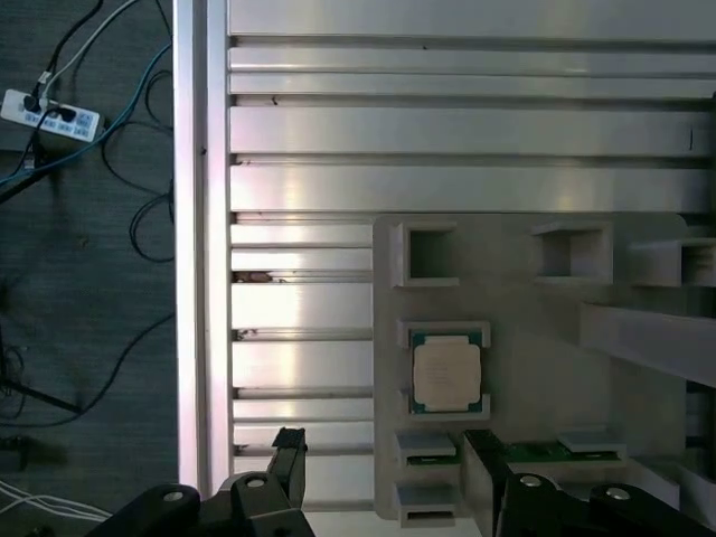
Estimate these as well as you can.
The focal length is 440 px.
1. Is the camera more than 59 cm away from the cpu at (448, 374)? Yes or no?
no
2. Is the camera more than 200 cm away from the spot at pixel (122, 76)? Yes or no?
no
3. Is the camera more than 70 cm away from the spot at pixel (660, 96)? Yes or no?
no
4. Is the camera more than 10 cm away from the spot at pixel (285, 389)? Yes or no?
yes
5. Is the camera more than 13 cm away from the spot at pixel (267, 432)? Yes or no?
yes
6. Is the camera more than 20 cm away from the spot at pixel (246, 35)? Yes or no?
yes
